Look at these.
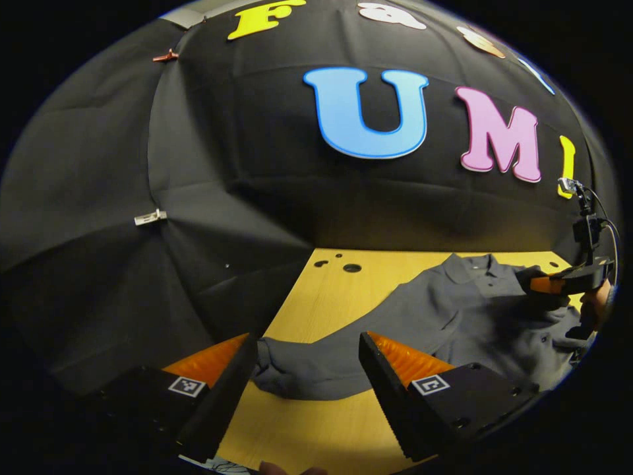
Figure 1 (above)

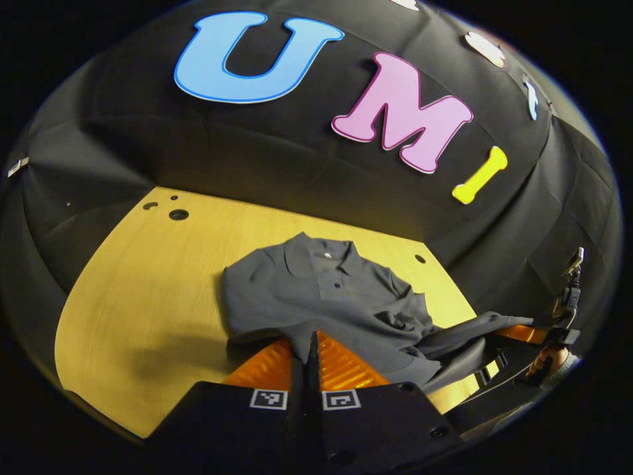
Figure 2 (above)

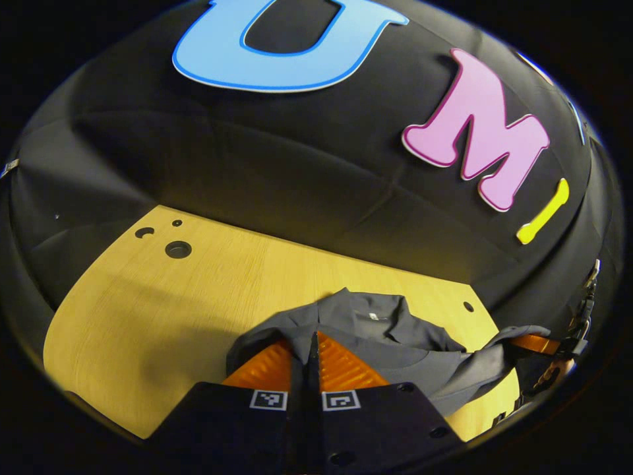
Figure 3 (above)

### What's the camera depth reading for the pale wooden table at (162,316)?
22.8 cm

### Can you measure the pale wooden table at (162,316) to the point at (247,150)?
32.2 cm

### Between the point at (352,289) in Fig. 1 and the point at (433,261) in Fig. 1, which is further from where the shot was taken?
The point at (433,261) in Fig. 1

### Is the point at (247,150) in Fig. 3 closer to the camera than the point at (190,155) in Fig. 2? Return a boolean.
True

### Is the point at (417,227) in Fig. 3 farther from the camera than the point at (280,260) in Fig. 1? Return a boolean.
False

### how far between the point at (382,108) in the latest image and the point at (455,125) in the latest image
13.4 cm

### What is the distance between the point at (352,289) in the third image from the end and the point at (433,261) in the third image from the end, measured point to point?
30.9 cm

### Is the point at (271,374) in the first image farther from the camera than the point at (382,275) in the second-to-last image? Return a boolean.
False

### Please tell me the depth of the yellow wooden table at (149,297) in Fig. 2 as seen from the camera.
26.8 cm

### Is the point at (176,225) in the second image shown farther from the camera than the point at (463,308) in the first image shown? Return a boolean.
True

